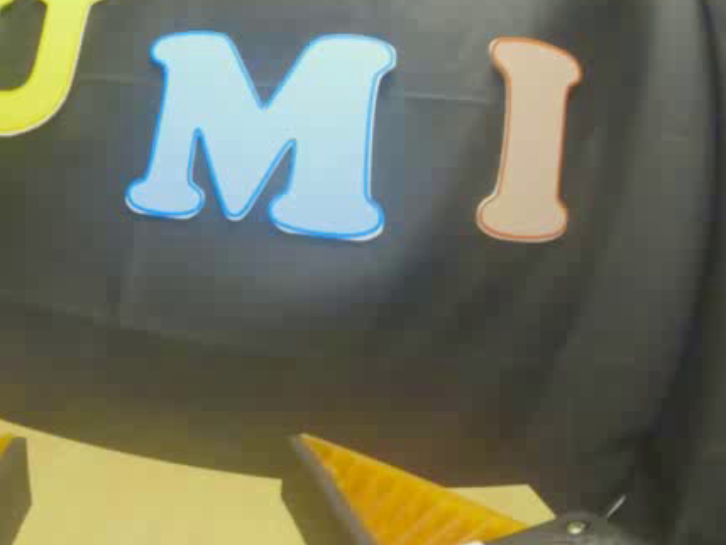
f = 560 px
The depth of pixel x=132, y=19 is 70.7 cm.
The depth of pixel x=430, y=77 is 73.3 cm.
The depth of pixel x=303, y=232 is 72.0 cm.
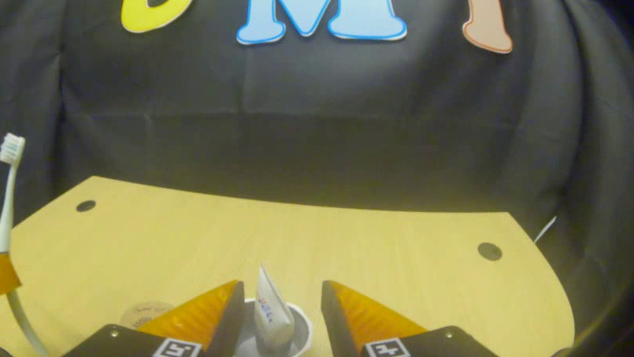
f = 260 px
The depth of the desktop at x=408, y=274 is 32.8 cm.
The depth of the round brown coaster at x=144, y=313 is 21.4 cm.
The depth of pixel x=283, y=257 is 35.7 cm.
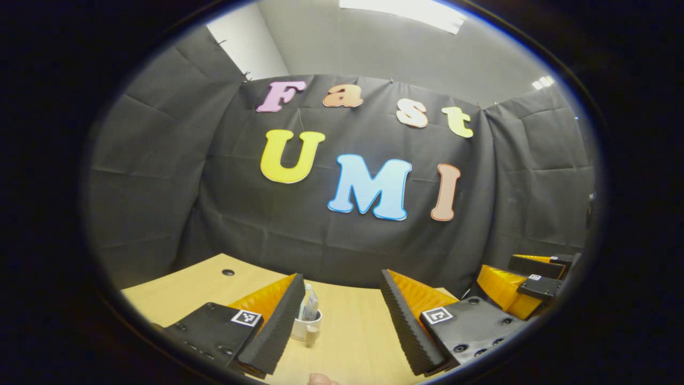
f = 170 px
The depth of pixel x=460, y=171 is 86.3 cm.
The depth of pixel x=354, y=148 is 89.6 cm.
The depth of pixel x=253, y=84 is 96.6 cm.
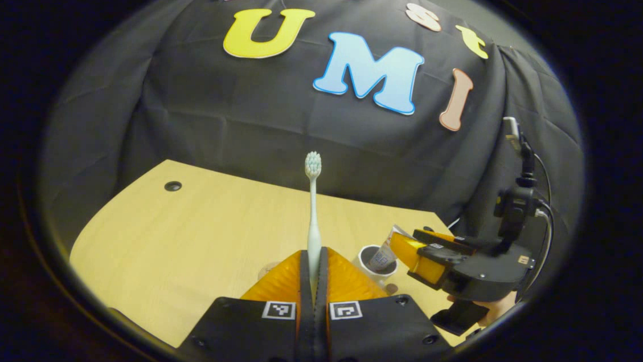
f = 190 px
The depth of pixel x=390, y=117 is 66.0 cm.
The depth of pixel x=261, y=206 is 52.7 cm.
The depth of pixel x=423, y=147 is 73.1 cm.
